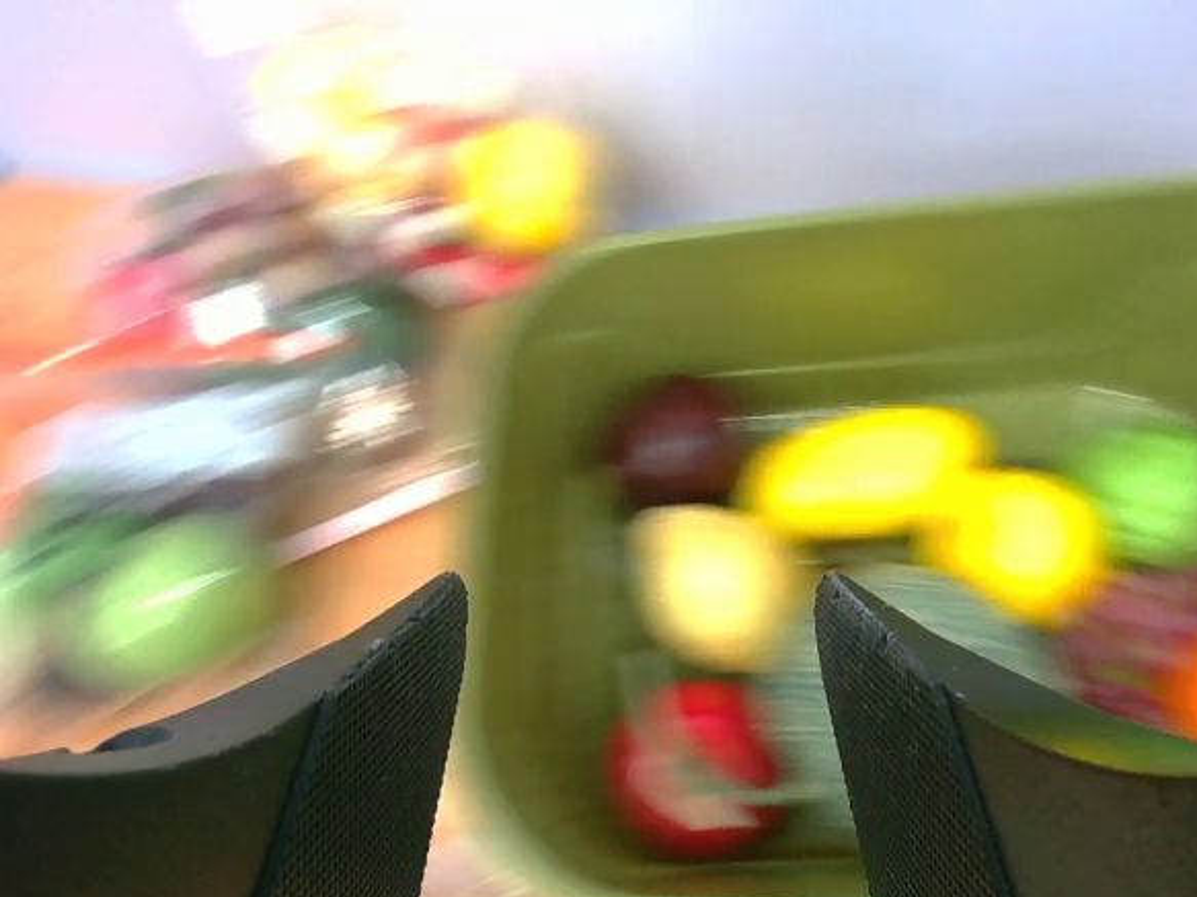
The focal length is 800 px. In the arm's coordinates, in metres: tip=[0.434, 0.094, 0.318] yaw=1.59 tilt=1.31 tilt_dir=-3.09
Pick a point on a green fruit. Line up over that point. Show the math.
Green fruit: at (189, 600)
Going straight down, the gripper lands at: (714, 744)
Gap right in the picture ≈ -0.266 m
Gap up in the picture ≈ 0.076 m
Picture right, in the arm's axes = (cos(yaw), sin(yaw)) = (cos(1.59), sin(1.59)) = (-0.019, 1.000)
Picture up, in the arm's axes = (-sin(yaw), cos(yaw)) = (-1.000, -0.019)
Move = gap right * picture right + gap up * picture up = -0.266 * (-0.019, 1.000) + 0.076 * (-1.000, -0.019) = (-0.071, -0.267) m
Target = tip + move = (0.434, 0.094) + (-0.071, -0.267) = (0.363, -0.173) m
Distance to move = sqrt((-0.071)^2 + (-0.267)^2) = 0.276 m
Lined up before the move (within 0.02 m)? 0.276 >= 0.02, so no
